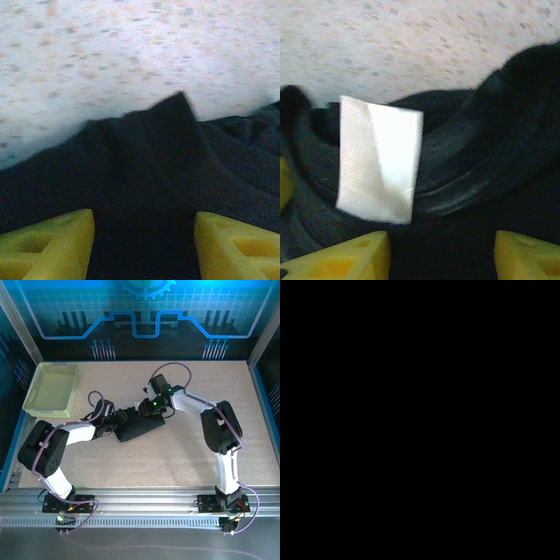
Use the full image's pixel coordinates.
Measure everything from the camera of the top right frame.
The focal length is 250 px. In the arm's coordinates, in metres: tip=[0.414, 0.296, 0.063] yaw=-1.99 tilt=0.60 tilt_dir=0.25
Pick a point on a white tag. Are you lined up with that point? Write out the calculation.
White tag: pixel (379, 159)
Where the gripper would land, going straight down: (446, 240)
Offset right in the picture ≈ -0.031 m
Offset up in the picture ≈ 0.032 m
Picture right, in the arm's axes = (cos(yaw), sin(yaw)) = (cos(-1.99), sin(-1.99)) = (-0.407, -0.913)
Picture up, in the arm's axes = (-sin(yaw), cos(yaw)) = (0.913, -0.407)
Move = offset right * picture right + offset up * picture up = -0.031 * (-0.407, -0.913) + 0.032 * (0.913, -0.407) = (0.042, 0.015) m
New position = tip + move = (0.414, 0.296) + (0.042, 0.015) = (0.456, 0.311) m
Distance to move = sqrt(0.042^2 + 0.015^2) = 0.045 m
Lined up (within 0.02 m)? 0.045 >= 0.02, so no
